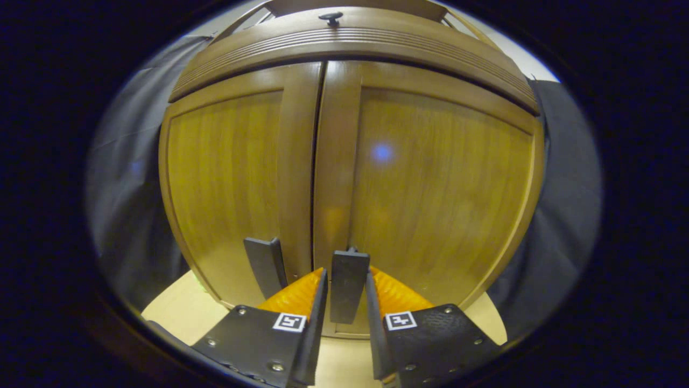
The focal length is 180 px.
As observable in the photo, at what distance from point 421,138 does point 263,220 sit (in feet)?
0.54

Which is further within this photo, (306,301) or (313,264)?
(313,264)

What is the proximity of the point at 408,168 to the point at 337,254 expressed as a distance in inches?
3.63

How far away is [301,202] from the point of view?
0.434 feet

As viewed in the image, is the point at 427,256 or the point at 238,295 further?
the point at 238,295

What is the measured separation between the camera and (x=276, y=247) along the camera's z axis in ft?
0.47

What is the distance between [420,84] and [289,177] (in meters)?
0.13

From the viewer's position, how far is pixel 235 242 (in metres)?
0.17

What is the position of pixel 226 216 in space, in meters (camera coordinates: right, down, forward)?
(-0.134, 0.024, 0.161)

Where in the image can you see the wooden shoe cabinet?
[344, 48]

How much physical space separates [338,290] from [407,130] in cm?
15.6

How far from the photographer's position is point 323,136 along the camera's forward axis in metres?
0.11

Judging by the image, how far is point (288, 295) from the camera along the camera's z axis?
0.09 metres

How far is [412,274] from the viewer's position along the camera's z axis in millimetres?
171

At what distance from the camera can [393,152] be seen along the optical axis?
124 millimetres

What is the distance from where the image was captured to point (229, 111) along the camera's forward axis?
0.12 m

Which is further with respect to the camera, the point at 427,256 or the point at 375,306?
the point at 427,256

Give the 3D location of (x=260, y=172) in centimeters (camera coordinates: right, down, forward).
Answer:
(-7.6, -2.6, 13.9)
